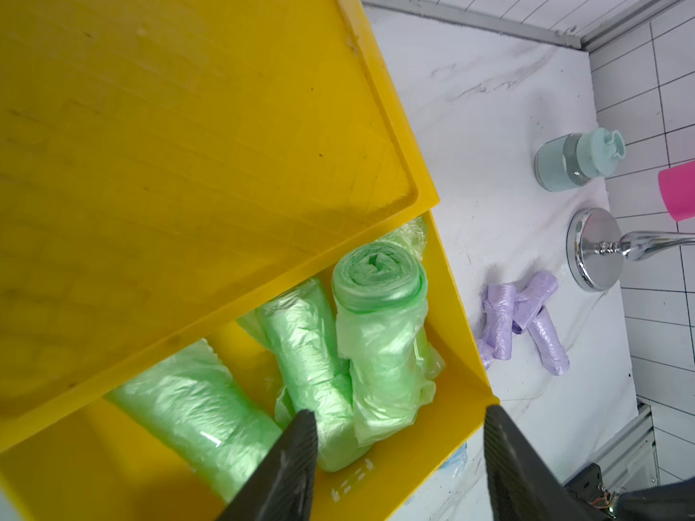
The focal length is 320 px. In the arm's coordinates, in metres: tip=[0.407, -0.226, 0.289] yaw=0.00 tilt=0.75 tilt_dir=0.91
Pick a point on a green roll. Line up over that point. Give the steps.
Green roll: pixel (185, 398)
Going straight down, the gripper lands at: (315, 356)
Error right in the image: about -0.057 m
Error up in the image: about -0.010 m
Image right, in the arm's axes = (cos(yaw), sin(yaw)) = (cos(0.00), sin(0.00)) = (1.000, 0.000)
Image up, in the arm's axes = (-sin(yaw), cos(yaw)) = (0.000, 1.000)
Move = error right * image right + error up * image up = -0.057 * (1.000, 0.000) + (-0.010) * (0.000, 1.000) = (-0.057, -0.010) m
Goal = tip + move = (0.407, -0.226) + (-0.057, -0.010) = (0.350, -0.236) m
Length of the move = sqrt((-0.057)^2 + (-0.010)^2) = 0.058 m
Lined up to begin with (within 0.02 m)? 0.058 >= 0.02, so no
